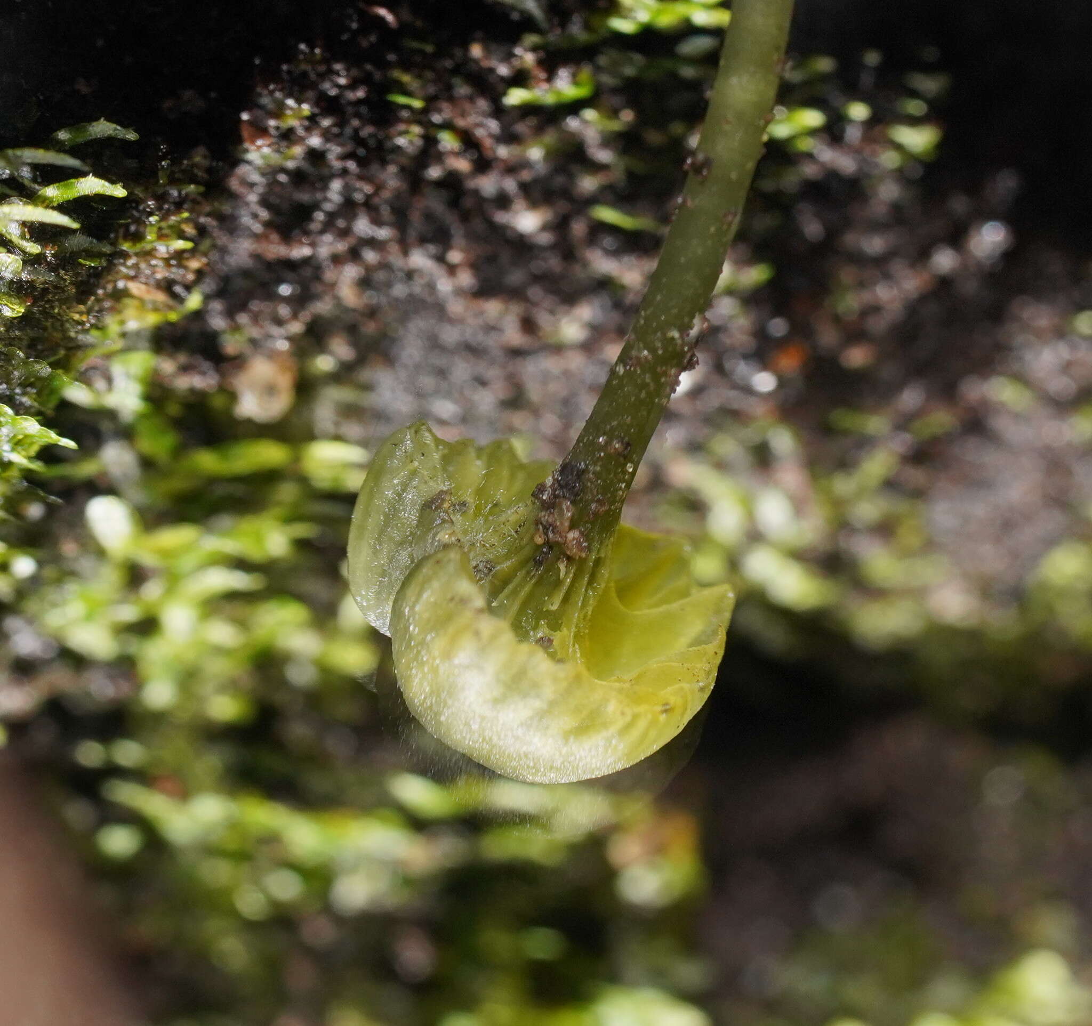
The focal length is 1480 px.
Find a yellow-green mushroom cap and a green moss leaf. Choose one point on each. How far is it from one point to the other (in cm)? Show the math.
Yellow-green mushroom cap: pixel (510, 608), depth ≈ 5.1 cm
Green moss leaf: pixel (77, 190), depth ≈ 5.1 cm
Gap in the image plane ≈ 2.1 cm
Depth gap = 5.1 − 5.1 = 0.0 cm
Straight-line distance = √(gap in the image plane² + depth gap²) = √(2.1² + 0.0²) = 2.1 cm
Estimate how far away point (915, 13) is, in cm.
6.4
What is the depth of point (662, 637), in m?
0.05
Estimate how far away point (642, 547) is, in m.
0.06
